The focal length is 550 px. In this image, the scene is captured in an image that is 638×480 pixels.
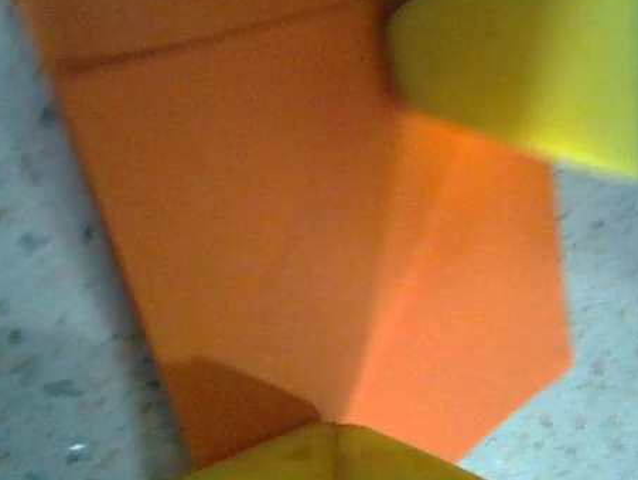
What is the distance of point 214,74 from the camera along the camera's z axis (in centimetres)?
7.1

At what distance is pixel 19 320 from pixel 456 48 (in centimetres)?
6.5

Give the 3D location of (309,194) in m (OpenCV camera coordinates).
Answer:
(-0.001, -0.007, 0.083)

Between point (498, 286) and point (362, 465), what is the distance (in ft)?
0.189

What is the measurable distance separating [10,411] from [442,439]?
8.3 cm

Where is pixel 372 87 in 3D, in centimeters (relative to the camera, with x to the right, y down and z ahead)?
(0.9, -2.4, 8.8)

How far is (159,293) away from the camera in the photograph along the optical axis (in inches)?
2.79

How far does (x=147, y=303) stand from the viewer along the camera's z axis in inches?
2.76

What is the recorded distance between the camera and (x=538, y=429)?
0.139 metres

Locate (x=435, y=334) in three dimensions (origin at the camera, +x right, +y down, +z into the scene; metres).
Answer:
(0.023, 0.019, 0.107)

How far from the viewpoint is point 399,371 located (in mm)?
102

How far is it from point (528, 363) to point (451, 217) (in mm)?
50

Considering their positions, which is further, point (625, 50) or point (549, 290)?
point (549, 290)

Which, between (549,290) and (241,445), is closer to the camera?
(241,445)

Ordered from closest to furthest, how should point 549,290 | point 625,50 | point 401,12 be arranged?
point 625,50
point 401,12
point 549,290

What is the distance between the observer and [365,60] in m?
0.086

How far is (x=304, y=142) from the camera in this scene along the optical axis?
0.081 m

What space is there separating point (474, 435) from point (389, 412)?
0.031 meters

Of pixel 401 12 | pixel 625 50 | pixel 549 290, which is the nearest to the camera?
pixel 625 50

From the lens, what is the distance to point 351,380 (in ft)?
0.311

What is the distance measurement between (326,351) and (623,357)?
0.117m

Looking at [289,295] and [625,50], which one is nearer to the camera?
[625,50]

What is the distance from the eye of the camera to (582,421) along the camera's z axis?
0.502 feet
